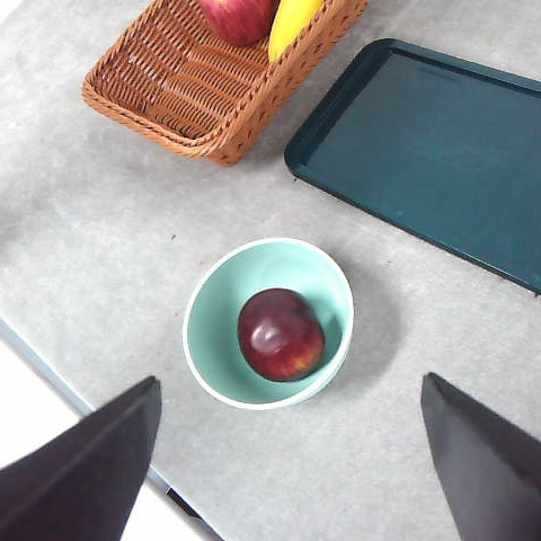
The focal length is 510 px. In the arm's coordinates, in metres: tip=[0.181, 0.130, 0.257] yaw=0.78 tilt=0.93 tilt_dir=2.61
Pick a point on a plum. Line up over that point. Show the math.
Plum: at (278, 333)
Where the gripper would land: (411, 497)
Gap right in the picture ≈ -0.068 m
Gap up in the picture ≈ 0.093 m
Picture right, in the arm's axes = (cos(yaw), sin(yaw)) = (cos(0.78), sin(0.78)) = (0.711, 0.703)
Picture up, in the arm's axes = (-sin(yaw), cos(yaw)) = (-0.703, 0.711)
Move = gap right · picture right + gap up · picture up = -0.068 · (0.711, 0.703) + 0.093 · (-0.703, 0.711) = (-0.114, 0.018) m
Target = tip + move = (0.181, 0.130) + (-0.114, 0.018) = (0.067, 0.148) m
Distance to move = √((-0.114)² + 0.018²) = 0.115 m
Already lined up (within 0.02 m)? 0.115 ≥ 0.02, so no
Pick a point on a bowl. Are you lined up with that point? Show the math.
Bowl: at (218, 303)
Where the gripper would land: (411, 497)
Gap right in the picture ≈ -0.129 m
Gap up in the picture ≈ 0.136 m
Picture right, in the arm's axes = (cos(yaw), sin(yaw)) = (cos(0.78), sin(0.78)) = (0.711, 0.703)
Picture up, in the arm's axes = (-sin(yaw), cos(yaw)) = (-0.703, 0.711)
Move = gap right · picture right + gap up · picture up = -0.129 · (0.711, 0.703) + 0.136 · (-0.703, 0.711) = (-0.187, 0.006) m
Target = tip + move = (0.181, 0.130) + (-0.187, 0.006) = (-0.006, 0.136) m
Distance to move = √((-0.187)² + 0.006²) = 0.187 m
Lined up (within 0.02 m)? 0.187 ≥ 0.02, so no
